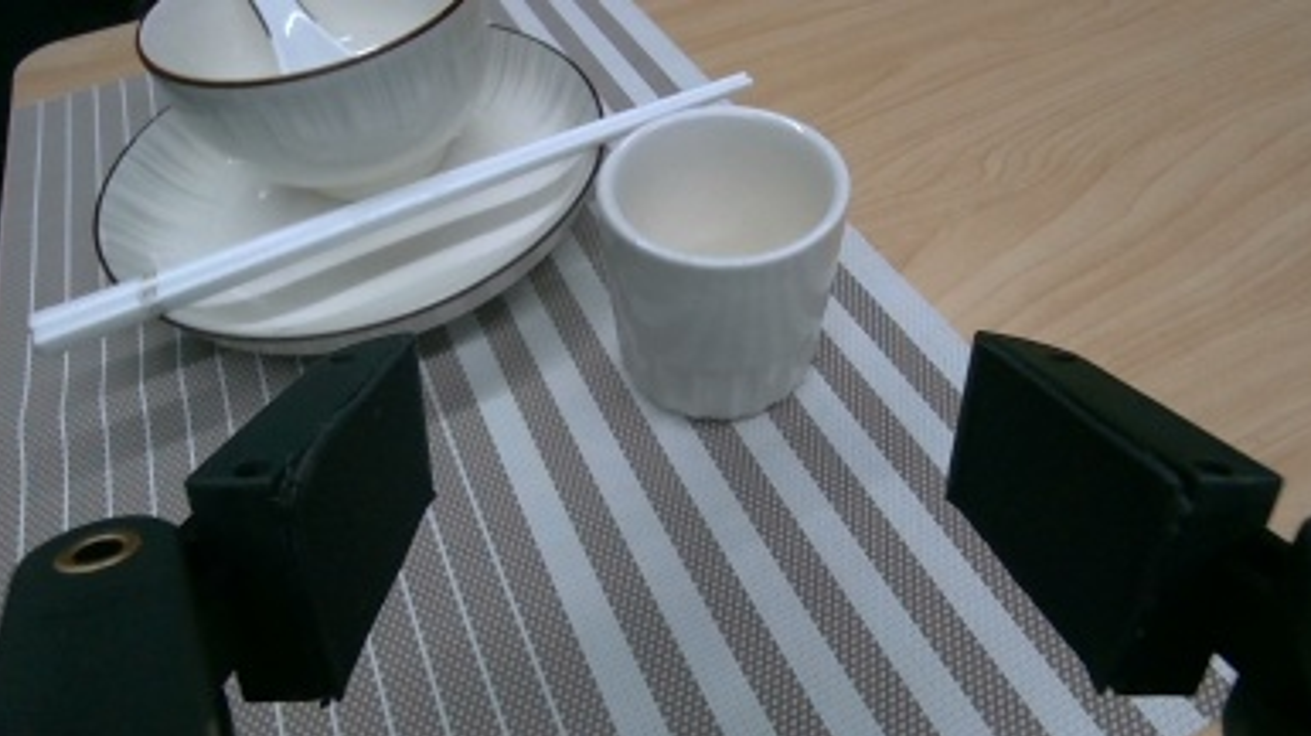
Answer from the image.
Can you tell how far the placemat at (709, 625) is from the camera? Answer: I'd estimate 192 millimetres.
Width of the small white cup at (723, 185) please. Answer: I'd estimate 58 millimetres.
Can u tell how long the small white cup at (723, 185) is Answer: I make the small white cup at (723, 185) about 88 millimetres.
